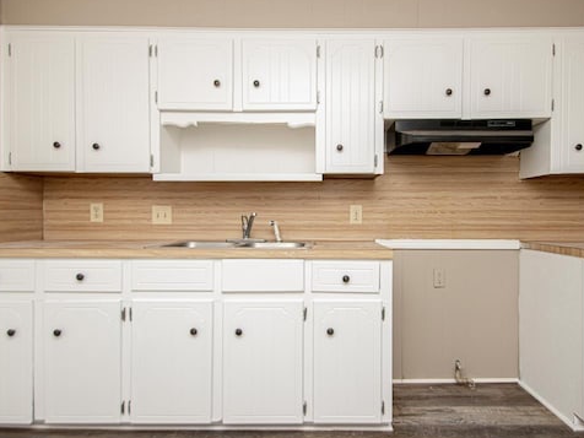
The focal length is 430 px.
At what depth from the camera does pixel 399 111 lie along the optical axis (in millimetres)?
2266

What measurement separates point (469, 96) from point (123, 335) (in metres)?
2.12

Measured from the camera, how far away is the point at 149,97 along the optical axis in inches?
92.5

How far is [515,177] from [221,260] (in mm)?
1849

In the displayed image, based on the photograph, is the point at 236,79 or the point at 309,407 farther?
the point at 236,79

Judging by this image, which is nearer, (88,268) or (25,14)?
(88,268)

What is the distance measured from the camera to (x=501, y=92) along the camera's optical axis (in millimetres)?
2220

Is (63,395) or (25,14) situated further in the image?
(25,14)

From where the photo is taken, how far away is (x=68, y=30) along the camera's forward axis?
2.39 metres

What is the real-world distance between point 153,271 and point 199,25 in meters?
1.39

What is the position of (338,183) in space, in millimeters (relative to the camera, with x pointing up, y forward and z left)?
(219, 2617, -288)

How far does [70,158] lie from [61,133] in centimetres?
14

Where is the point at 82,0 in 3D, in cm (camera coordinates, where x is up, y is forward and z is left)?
(121, 247, 115)

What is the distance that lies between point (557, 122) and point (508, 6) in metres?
0.71

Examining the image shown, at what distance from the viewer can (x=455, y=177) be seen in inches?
101

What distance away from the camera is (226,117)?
93.2 inches

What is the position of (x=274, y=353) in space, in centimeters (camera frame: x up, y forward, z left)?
(-62, 197, 8)

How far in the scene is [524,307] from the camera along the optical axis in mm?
2440

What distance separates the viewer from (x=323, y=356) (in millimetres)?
1951

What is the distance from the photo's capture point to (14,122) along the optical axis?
242 centimetres

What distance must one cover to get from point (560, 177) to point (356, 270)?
1.53 metres
